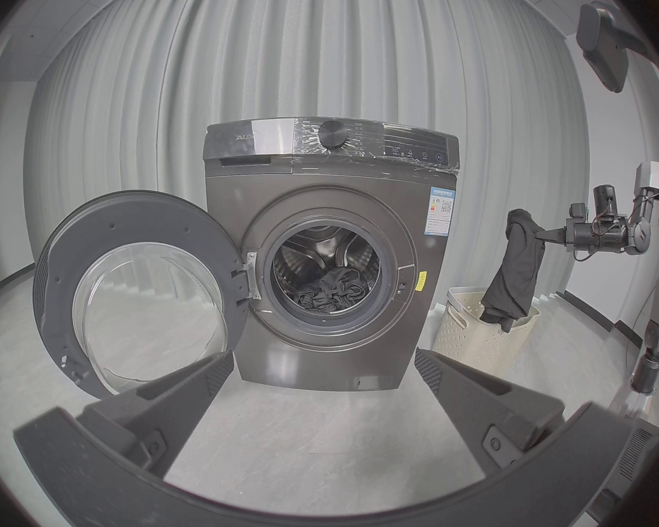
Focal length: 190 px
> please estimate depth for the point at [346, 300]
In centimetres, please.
~68.5 cm
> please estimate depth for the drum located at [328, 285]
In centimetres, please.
~68.4 cm
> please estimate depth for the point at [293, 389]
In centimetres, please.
~64.7 cm
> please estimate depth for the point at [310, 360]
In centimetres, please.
~57.7 cm
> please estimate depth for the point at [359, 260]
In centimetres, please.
~75.5 cm
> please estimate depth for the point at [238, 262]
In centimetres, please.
~40.6 cm
